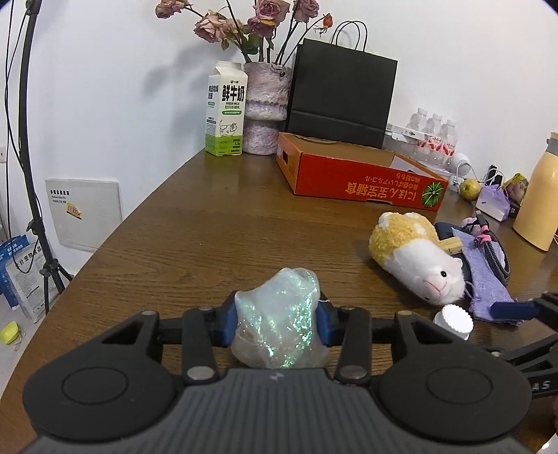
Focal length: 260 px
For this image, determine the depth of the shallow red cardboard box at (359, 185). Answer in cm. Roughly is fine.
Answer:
43 cm.
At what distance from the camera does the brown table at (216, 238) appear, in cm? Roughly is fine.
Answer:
29 cm.
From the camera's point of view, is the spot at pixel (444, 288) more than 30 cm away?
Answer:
Nope.
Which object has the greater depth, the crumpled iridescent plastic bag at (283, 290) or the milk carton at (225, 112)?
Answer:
The milk carton.
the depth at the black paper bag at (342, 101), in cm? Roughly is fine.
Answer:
59 cm.
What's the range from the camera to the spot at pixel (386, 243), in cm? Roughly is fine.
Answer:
25 cm.
